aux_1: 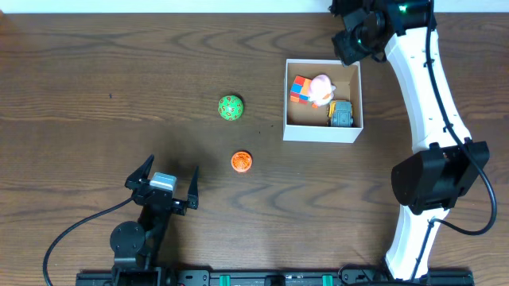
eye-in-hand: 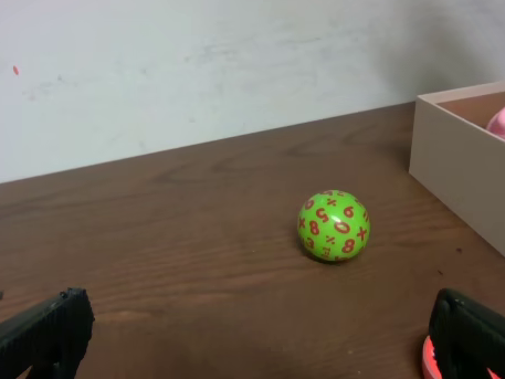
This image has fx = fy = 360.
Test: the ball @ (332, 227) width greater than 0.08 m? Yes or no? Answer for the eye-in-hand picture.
no
